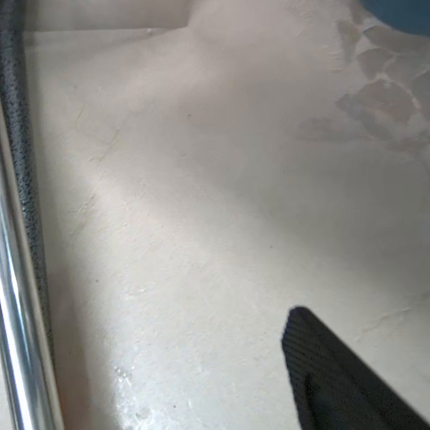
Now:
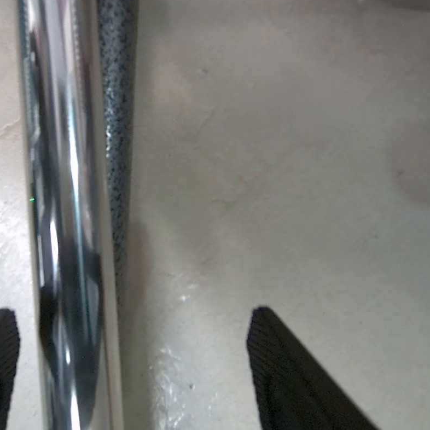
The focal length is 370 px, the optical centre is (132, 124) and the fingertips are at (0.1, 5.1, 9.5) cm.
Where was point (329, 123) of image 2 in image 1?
[146, 98]
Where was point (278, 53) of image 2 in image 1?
[112, 68]
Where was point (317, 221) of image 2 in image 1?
[151, 155]
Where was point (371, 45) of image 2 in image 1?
[159, 51]
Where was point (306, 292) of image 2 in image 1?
[153, 199]
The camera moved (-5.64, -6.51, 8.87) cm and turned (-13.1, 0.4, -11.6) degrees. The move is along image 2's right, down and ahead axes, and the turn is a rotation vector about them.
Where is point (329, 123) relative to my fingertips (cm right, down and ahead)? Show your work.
In image 1: (146, 98)
Lens distortion: small
Corrected for the turn = (146, 98) rotated by (13.1, -0.4, 11.6) degrees = (158, 14)
Disparity in x = 158 - 329 = -171 px
Pixels from centre = 158 - 132 = 26 px
Depth = (focal length · move right - pixels from centre · move ahead) / disparity = (370 · (-5.64) - 26 · 8.87) / (-171) = (-2086.8 - 230.62) / (-171) = -2317.42 / (-171) = 13.6 cm
Right of the camera = (x - centre x) · depth / focal length = (329 - 132) · 13.6 / 370 = 7.2 cm
Down from the camera = (y - centre y) · depth / focal length = (123 - 124) · 13.6 / 370 = 0.0 cm
Offset = (right, down, depth) - fingertips = (7.2, 0.0, 13.6) - (0.1, 5.1, 9.5) = (7.1, -5.1, 4.1) cm
Between the fingers? no
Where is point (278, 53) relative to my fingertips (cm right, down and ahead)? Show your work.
In image 1: (112, 68)
Lens distortion: small
Corrected for the turn = (112, 68) rotated by (13.1, -0.4, 11.6) degrees = (129, -26)
Disparity in x = 129 - 278 = -149 px
Pixels from centre = 129 - 132 = -3 px
Depth = (focal length · move right - pixels from centre · move ahead) / disparity = (370 · (-5.64) - (-3) · 8.87) / (-149) = (-2086.8 - (-26.61)) / (-149) = -2060.19 / (-149) = 13.8 cm
Right of the camera ≈ 5.5 cm
Down from the camera ≈ -2.5 cm
Offset = (right, down, depth) - fingertips = (5.5, -2.5, 13.8) - (0.1, 5.1, 9.5) = (5.4, -7.6, 4.3) cm
Between the fingers? no
